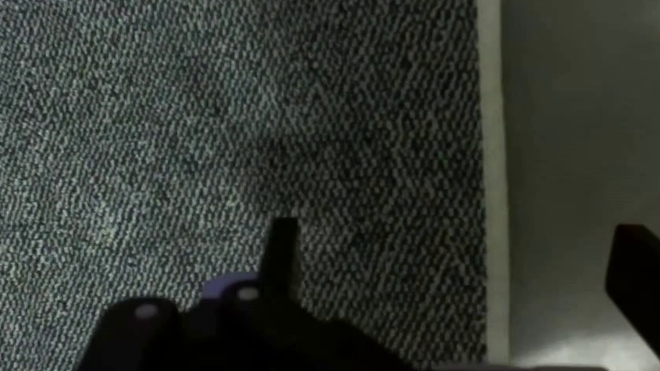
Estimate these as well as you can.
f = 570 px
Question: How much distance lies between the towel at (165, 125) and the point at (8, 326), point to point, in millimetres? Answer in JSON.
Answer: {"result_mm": 117}

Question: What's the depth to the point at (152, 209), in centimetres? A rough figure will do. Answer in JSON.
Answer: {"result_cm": 23}

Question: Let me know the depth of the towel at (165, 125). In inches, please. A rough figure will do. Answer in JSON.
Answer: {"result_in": 9}

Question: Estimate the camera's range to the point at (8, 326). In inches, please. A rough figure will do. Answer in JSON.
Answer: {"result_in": 10}

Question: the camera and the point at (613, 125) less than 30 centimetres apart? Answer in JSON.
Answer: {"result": true}

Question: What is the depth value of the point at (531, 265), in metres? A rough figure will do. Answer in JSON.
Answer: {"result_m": 0.20}

